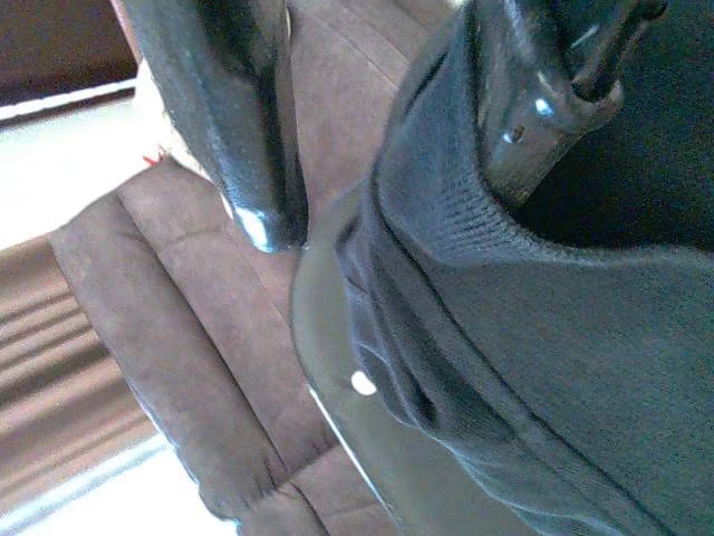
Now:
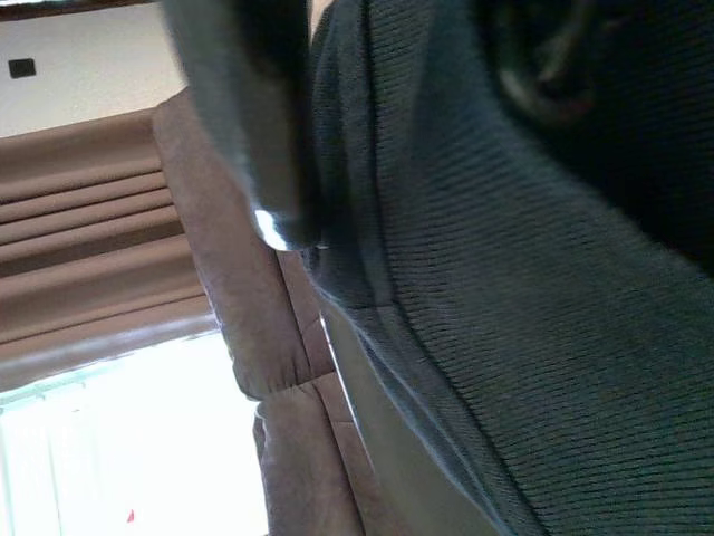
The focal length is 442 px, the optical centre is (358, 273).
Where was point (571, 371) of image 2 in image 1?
out of view
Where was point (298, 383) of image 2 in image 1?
[276, 487]
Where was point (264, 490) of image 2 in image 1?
out of view
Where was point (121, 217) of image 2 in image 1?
[28, 356]
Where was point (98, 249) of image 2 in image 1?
[4, 400]
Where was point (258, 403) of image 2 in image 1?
[236, 524]
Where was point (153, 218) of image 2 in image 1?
[68, 349]
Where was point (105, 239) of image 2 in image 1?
[12, 386]
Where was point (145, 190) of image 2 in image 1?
[53, 320]
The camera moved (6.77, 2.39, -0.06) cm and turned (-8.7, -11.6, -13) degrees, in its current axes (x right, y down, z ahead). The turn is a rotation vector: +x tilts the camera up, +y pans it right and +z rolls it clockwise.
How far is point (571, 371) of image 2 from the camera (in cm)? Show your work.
Same point in image 1: out of view, so can't triangulate
Depth ≈ 7.2 cm
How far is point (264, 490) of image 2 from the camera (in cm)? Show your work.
Same point in image 1: out of view, so can't triangulate
Depth ≈ 85.7 cm
